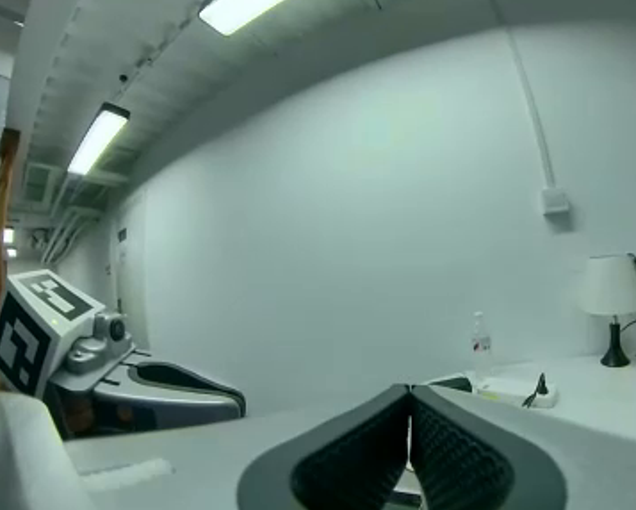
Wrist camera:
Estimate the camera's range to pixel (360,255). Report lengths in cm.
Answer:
113.4
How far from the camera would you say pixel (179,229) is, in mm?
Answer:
2044
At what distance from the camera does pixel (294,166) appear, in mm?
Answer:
1376
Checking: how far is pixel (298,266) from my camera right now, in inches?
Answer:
52.5
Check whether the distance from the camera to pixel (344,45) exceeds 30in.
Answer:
yes
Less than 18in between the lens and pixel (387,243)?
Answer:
no
